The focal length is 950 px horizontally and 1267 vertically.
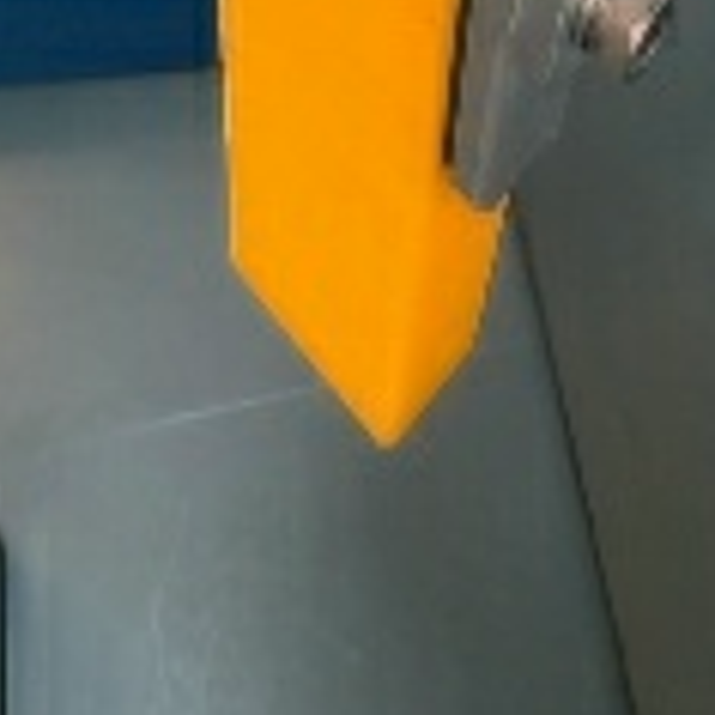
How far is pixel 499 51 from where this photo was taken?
0.110 meters

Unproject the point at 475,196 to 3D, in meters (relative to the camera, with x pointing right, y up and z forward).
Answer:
(0.016, 0.017, 0.129)

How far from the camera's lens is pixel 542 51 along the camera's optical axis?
0.114 metres

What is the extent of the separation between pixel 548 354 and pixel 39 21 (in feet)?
0.763

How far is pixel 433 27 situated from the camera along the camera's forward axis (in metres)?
0.117

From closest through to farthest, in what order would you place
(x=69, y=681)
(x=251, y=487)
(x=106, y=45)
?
(x=69, y=681)
(x=251, y=487)
(x=106, y=45)

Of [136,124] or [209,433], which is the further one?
[136,124]

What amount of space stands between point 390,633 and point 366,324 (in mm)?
184

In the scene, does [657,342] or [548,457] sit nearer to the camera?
[657,342]

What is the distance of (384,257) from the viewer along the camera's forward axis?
0.153m

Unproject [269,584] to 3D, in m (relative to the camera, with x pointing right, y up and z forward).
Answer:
(-0.031, -0.059, 0.341)

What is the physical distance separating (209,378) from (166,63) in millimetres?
115

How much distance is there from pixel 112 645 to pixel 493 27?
266 millimetres

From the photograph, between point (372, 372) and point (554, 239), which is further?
point (554, 239)

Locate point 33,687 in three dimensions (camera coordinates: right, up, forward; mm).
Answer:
(-110, -83, 328)

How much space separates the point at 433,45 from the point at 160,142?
30.1cm

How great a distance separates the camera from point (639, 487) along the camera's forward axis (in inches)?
13.05

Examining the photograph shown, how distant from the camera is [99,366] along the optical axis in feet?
1.203

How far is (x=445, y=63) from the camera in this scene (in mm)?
120

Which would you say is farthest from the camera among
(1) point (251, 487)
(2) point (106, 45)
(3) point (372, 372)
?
(2) point (106, 45)

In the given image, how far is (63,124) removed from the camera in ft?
1.325

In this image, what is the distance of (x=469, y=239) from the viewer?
16.0cm

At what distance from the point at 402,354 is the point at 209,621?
0.192 metres
